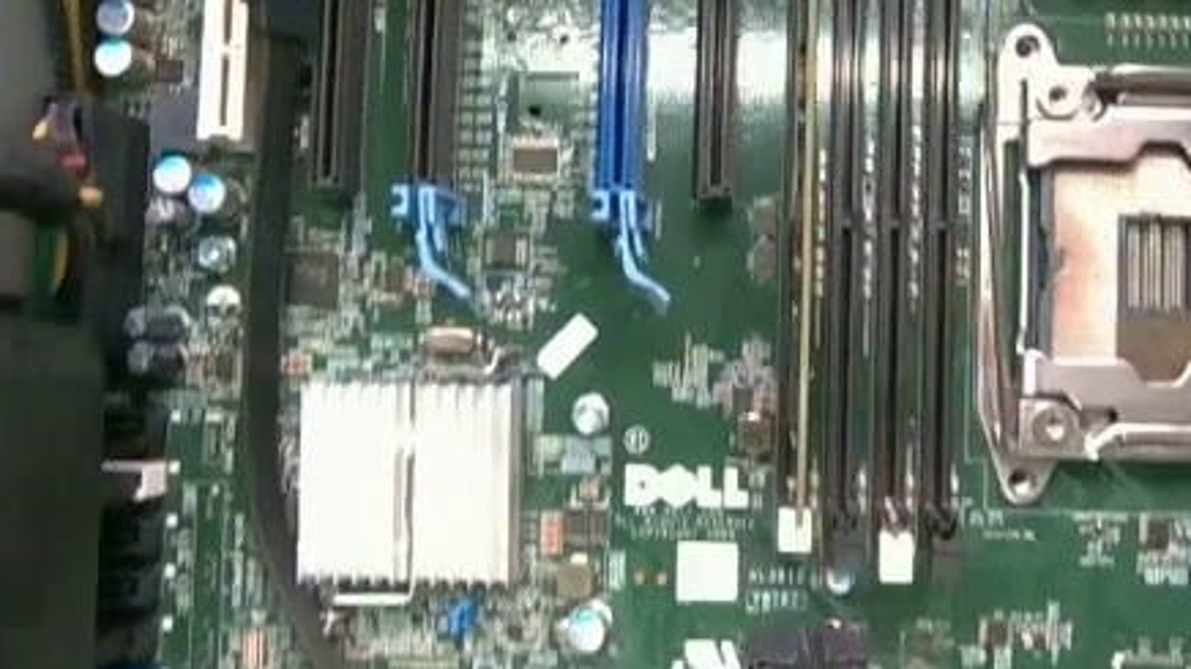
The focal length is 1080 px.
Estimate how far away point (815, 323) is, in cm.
23.0
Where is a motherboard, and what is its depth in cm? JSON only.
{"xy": [837, 211], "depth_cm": 23.0}
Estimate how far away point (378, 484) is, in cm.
22.2
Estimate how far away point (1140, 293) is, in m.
0.231
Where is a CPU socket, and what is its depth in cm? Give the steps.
Location: (1151, 197)
Edge pixels: (1156, 66), (1156, 460)
Size in the image = 460 − 66 = 394 px
Physical size ≈ 8.4 cm
Distance from the camera = focal length × physical size / size in the image = 1080 × 8.4 / 394 = 23.0 cm
